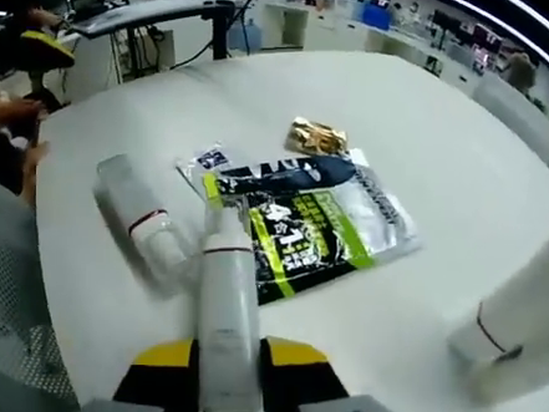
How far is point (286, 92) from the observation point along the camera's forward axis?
1.174 feet

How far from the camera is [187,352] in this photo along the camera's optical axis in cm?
8.2

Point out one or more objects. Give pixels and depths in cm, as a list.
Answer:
- small gold packet (316, 136): 27.5 cm
- silver bottle (136, 219): 14.0 cm
- slim white bottle (225, 300): 11.3 cm

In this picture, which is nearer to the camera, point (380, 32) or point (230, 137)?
point (230, 137)

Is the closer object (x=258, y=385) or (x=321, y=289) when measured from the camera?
(x=258, y=385)

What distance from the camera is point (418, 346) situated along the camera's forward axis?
13.3 centimetres

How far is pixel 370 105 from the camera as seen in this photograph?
1.231 ft

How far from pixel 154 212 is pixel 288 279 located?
0.298 ft

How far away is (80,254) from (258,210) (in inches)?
5.32

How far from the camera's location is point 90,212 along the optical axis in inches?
6.78

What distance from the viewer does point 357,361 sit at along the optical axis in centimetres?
12.6

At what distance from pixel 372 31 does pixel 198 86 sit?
2468 millimetres

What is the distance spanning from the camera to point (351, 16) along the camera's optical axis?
2102mm

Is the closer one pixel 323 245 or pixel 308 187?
pixel 323 245

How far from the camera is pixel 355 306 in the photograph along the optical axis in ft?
0.492

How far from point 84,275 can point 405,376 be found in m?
0.218

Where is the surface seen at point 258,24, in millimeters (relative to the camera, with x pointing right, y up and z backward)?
(-109, 2416, -2858)

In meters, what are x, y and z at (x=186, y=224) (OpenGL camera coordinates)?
(-0.062, -0.013, -0.177)
